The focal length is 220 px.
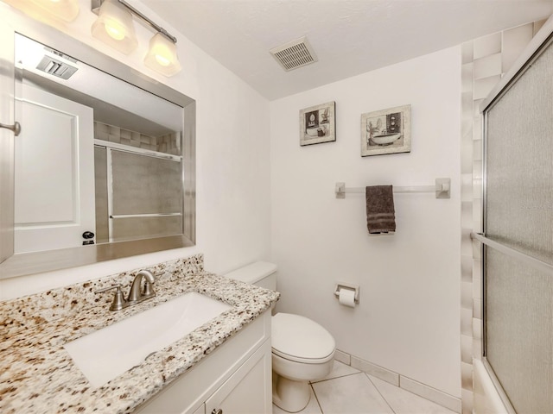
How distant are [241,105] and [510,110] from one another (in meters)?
1.50

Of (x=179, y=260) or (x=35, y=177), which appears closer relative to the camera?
(x=35, y=177)

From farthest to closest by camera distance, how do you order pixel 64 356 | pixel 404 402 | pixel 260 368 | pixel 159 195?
pixel 404 402 > pixel 159 195 > pixel 260 368 > pixel 64 356

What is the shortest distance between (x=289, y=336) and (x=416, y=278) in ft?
2.92

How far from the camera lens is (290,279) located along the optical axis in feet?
6.13

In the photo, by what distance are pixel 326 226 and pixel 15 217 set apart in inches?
62.7

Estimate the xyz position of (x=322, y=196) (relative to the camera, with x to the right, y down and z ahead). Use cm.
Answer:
(36, -9, 170)

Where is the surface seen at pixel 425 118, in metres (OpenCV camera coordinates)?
(0.94, -0.56, 1.36)

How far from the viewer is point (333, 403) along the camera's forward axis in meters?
1.34

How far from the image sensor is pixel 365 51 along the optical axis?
1319 mm

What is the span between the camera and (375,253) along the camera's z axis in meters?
1.52

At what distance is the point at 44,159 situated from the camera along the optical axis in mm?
762

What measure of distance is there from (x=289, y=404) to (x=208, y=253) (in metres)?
1.02

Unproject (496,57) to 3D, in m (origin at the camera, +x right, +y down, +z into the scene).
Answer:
(1.21, -0.82, 1.19)

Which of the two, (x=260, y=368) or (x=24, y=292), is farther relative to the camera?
(x=260, y=368)

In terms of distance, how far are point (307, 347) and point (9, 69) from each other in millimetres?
1674

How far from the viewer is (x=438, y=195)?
1.32 metres

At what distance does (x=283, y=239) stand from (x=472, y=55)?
1.70 m

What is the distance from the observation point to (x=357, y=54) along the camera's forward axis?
1.35 meters

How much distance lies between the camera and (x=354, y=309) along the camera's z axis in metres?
1.60

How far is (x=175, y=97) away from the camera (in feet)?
3.80

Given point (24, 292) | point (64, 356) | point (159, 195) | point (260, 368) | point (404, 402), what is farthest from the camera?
point (404, 402)
